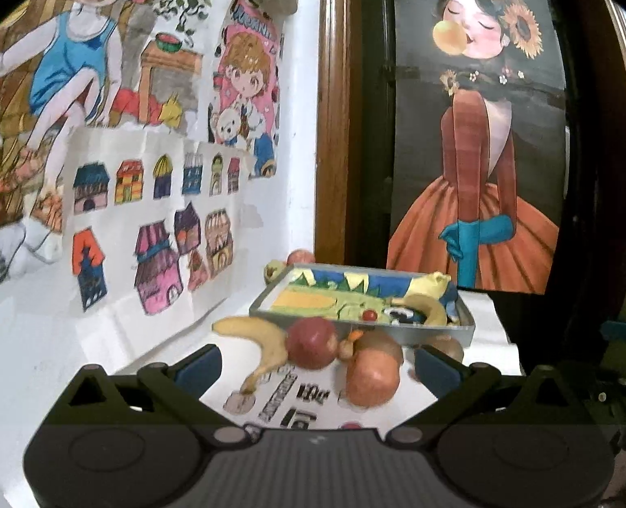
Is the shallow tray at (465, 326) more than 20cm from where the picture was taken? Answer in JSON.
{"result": true}
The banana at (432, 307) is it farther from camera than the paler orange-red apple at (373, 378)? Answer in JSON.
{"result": true}
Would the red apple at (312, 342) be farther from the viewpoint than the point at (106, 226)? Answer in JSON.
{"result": true}
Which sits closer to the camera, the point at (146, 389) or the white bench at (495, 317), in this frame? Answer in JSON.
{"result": "point at (146, 389)"}
